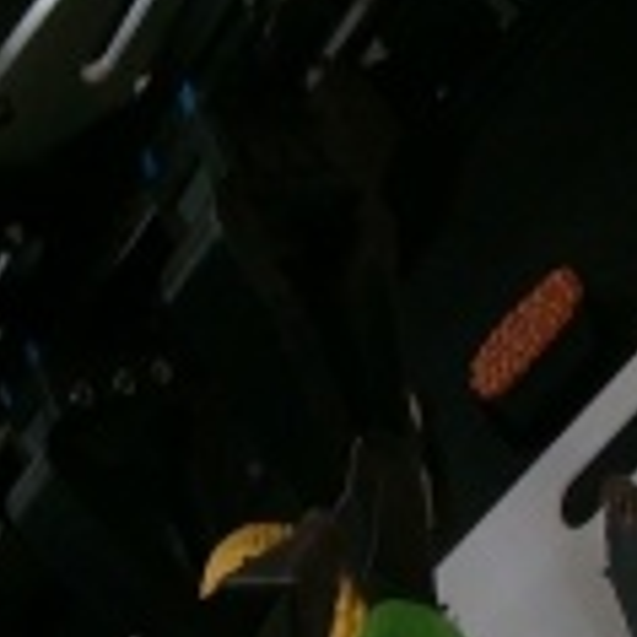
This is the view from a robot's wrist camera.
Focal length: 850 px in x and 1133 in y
Quick one: depth of pixel (591, 72) (cm)? Roughly is fine.
approx. 52 cm
Checking: how far is pixel (504, 564) from pixel (623, 418) (cm)? Roughly is fine.
approx. 7 cm
how far away is pixel (547, 591) from pixel (591, 72)
Measure in cm. Roughly is fine.
approx. 27 cm
From this vantage point, how far off is pixel (547, 591) (cm)? Roughly is fine.
approx. 35 cm
